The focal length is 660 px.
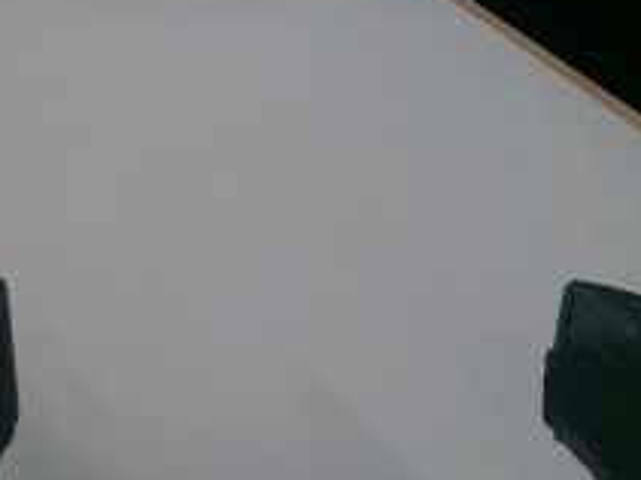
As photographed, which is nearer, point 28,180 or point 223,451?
point 223,451

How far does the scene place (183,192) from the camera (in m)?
0.21

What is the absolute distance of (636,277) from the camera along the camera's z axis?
0.29m

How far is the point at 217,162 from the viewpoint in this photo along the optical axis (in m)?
0.23

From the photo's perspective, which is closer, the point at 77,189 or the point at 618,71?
the point at 77,189

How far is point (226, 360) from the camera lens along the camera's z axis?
0.17 meters

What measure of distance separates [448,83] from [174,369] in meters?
0.25

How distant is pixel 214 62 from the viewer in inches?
11.13

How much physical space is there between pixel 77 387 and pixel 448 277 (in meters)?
0.14

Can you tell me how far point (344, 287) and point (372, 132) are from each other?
10.3 centimetres

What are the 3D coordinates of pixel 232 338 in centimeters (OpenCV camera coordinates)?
(-2.4, 2.7, 17.6)

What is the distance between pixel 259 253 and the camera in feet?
0.68

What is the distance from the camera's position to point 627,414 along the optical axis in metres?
0.09

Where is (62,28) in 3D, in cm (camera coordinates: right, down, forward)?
(-10.3, -8.5, 25.6)

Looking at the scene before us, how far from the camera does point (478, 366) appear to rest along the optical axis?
210 mm

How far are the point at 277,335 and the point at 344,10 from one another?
0.26 metres

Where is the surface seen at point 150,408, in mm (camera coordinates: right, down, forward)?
(-40, 40, 150)

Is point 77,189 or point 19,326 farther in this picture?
point 77,189

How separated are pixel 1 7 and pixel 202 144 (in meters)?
0.10

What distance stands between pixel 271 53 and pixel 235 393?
19.3 cm

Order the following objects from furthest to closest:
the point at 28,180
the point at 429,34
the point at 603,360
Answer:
the point at 429,34 > the point at 28,180 > the point at 603,360

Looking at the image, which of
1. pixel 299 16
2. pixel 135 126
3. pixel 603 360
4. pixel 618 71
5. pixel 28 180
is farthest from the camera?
pixel 618 71

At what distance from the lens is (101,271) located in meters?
0.17
